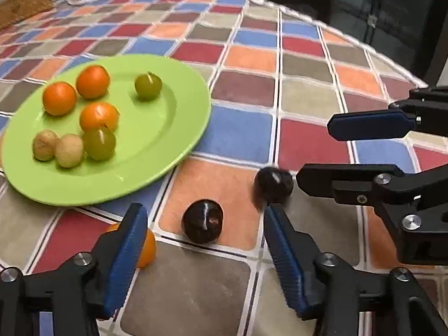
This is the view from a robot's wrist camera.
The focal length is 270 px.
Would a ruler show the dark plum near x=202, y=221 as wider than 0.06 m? no
